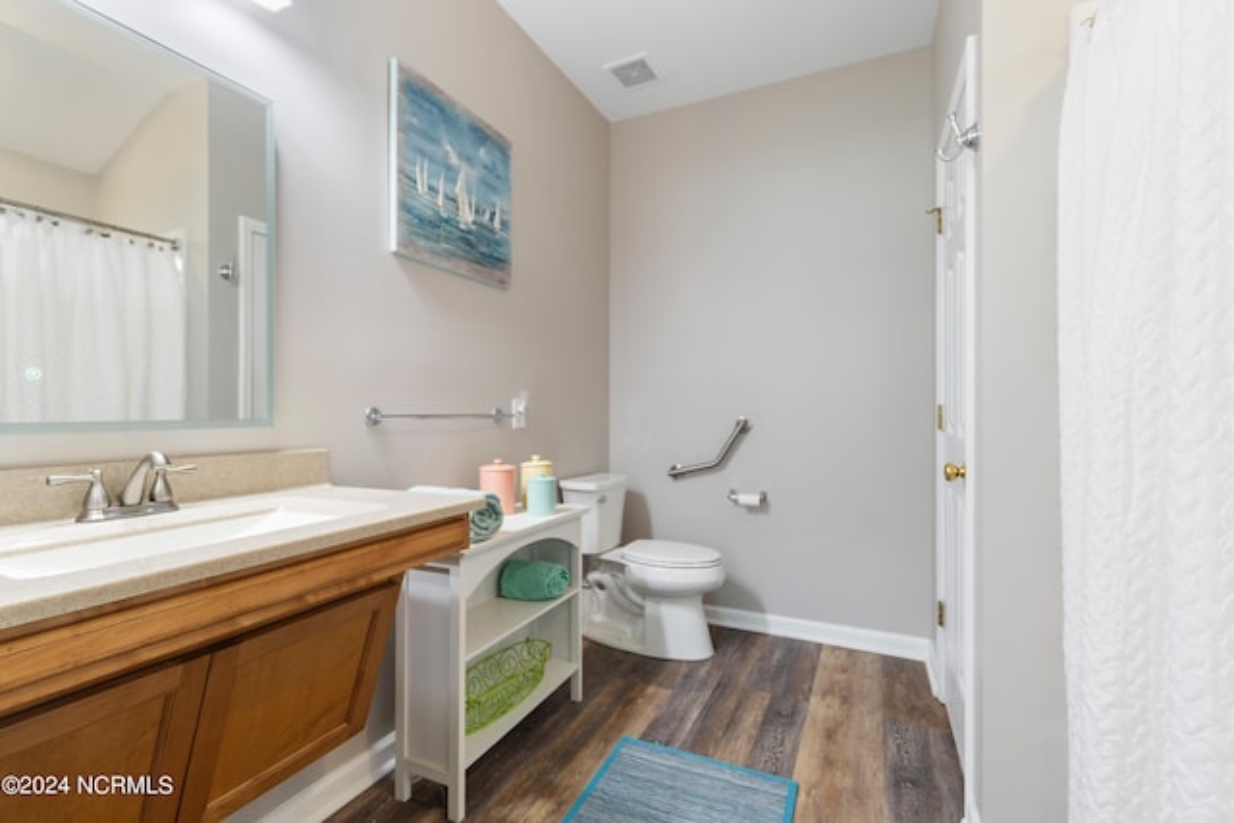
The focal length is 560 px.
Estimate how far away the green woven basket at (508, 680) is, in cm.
174.6
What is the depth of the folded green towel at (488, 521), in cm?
149.9
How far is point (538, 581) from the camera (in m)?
1.894
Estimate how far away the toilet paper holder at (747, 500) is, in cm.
263.9
